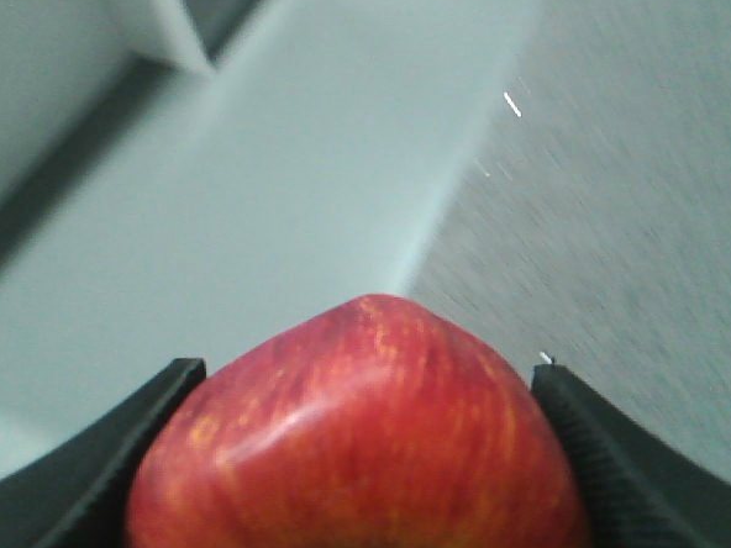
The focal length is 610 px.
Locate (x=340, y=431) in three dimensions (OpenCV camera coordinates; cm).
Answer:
(-0.3, 1.9, 7.6)

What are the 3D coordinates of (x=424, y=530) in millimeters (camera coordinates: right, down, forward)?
(6, 27, 66)

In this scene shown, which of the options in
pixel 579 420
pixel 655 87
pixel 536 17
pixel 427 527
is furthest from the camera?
pixel 536 17

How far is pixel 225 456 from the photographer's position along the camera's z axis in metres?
0.080

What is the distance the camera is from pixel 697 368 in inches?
17.18

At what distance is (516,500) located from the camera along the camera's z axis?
7.6 centimetres

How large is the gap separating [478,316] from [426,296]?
0.046m

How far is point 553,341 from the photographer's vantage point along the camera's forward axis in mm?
462

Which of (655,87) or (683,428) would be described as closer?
(683,428)

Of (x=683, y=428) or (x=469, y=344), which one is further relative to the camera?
(x=683, y=428)

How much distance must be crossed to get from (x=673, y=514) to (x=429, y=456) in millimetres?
27

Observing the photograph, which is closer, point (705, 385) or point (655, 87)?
point (705, 385)

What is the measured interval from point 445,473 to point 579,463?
2.5cm

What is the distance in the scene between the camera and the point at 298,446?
0.076 m

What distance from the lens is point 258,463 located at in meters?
0.075

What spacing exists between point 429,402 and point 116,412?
5.1 centimetres

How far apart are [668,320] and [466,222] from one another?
17.5cm

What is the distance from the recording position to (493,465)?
0.078 meters

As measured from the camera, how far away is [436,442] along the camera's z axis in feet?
0.253

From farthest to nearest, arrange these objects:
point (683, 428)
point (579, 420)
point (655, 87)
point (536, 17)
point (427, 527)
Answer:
point (536, 17) → point (655, 87) → point (683, 428) → point (579, 420) → point (427, 527)

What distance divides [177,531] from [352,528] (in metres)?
0.025

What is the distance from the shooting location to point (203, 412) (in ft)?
0.296

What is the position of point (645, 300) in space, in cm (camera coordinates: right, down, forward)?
(21.4, 2.0, 46.9)
